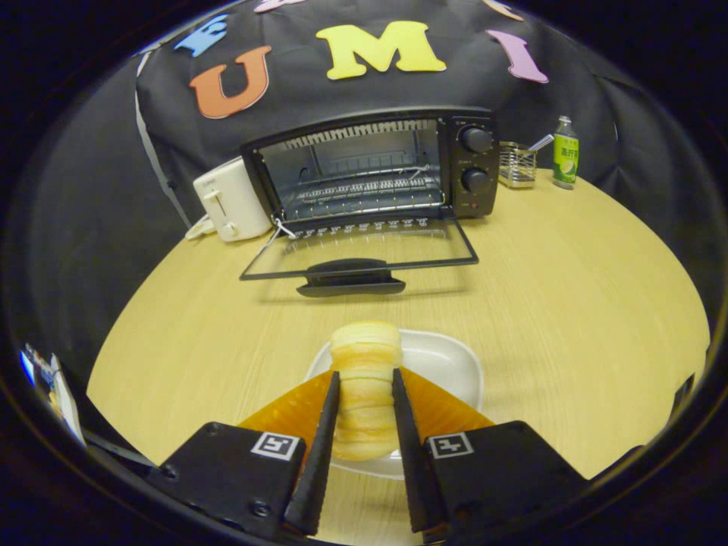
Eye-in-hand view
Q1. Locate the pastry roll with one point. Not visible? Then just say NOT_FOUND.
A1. <365, 379>

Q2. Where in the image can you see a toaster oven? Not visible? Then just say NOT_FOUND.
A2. <371, 171>

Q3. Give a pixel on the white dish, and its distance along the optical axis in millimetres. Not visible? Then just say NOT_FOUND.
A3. <450, 363>, 168 mm

